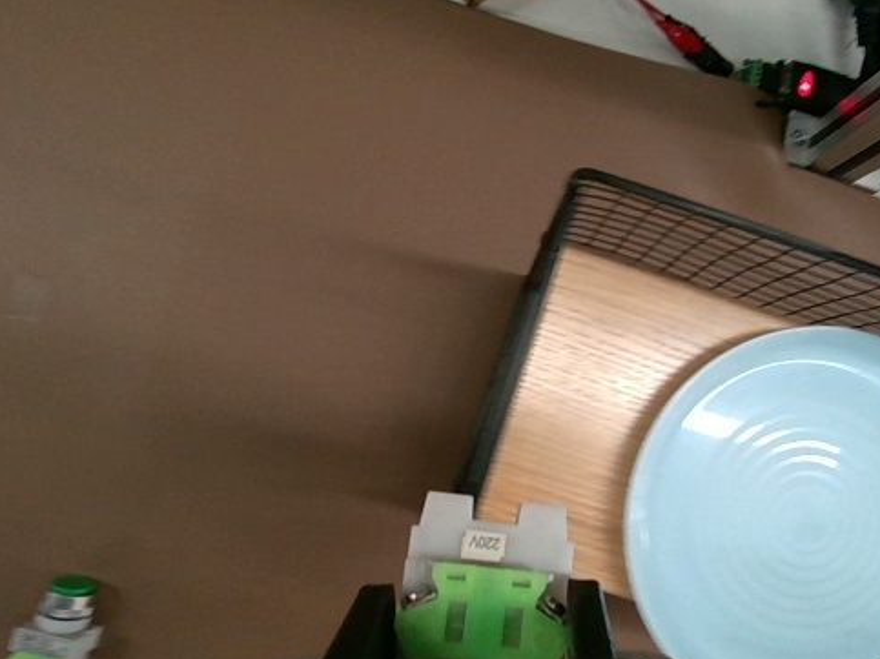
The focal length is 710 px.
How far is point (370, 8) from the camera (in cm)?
49.3
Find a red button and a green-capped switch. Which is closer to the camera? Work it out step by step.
Red button: pixel (481, 625), depth ≈ 14.8 cm
Green-capped switch: pixel (57, 636), depth ≈ 43.8 cm
Compare the depths: 14.8 < 43.8
Answer: red button
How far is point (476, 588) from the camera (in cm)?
15.0
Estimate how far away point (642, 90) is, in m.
0.504
